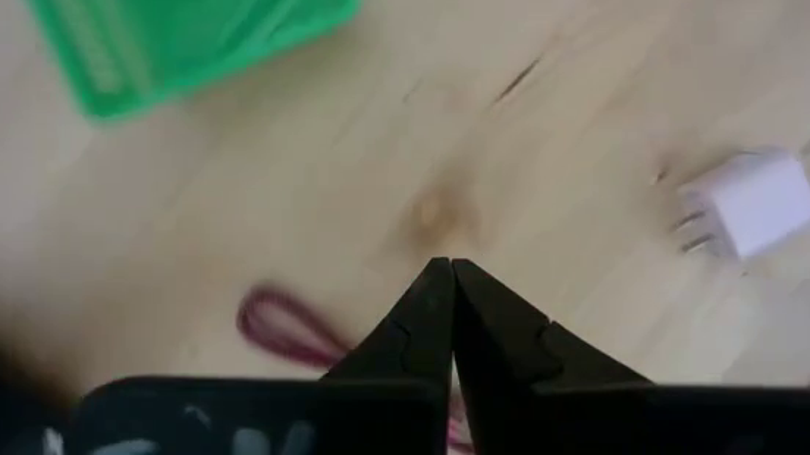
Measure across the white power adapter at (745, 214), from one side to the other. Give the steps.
Actual size ≈ 4.3 cm
Edges: (721, 166), (763, 250)
Apparent size = √((763 − 721)² + (250 − 166)²) = 94 px
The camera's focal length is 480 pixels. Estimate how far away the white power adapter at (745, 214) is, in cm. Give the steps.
Depth = focal length × actual size / apparent size = 480 × 4.3 / 94 = 22.0 cm
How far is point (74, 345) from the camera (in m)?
0.236
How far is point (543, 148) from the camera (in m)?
0.238
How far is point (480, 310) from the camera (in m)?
0.077
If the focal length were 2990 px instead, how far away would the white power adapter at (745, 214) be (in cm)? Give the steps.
Depth = focal length × actual size / apparent size = 2990 × 4.3 / 94 = 136.8 cm
